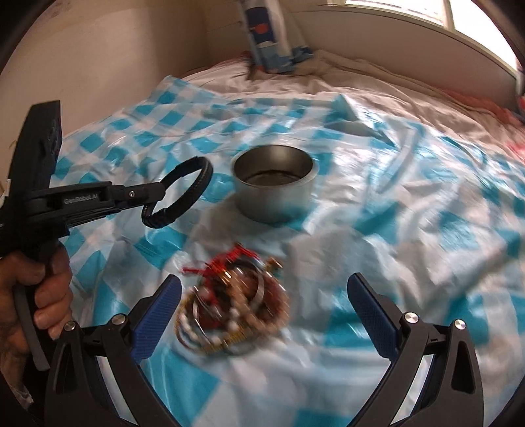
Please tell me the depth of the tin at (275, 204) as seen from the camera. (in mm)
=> 204 millimetres, roughly.
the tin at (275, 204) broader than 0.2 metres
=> No
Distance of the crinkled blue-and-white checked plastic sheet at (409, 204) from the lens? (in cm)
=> 19.0 centimetres.
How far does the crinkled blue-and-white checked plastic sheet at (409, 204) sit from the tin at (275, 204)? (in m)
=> About 0.159 metres apart.
